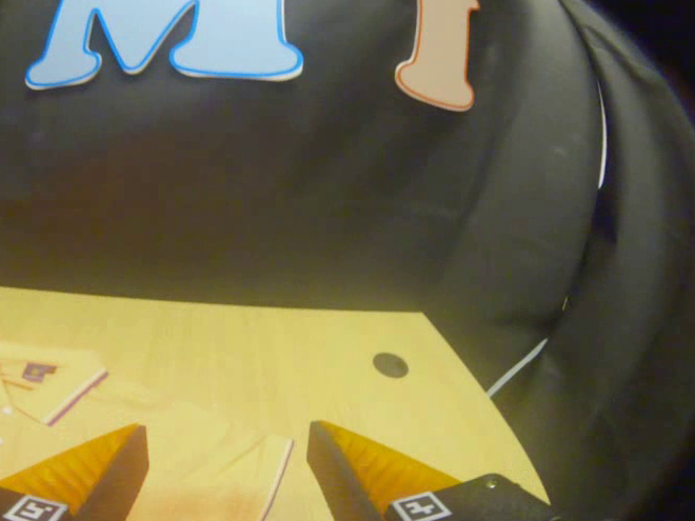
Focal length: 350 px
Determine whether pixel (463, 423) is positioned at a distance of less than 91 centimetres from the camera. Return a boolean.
True
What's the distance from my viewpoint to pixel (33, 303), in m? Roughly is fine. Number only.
0.34
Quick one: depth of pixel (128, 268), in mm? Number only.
412
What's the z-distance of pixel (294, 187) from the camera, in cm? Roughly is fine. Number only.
43
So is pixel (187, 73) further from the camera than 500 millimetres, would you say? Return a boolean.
False
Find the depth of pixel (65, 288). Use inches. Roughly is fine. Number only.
15
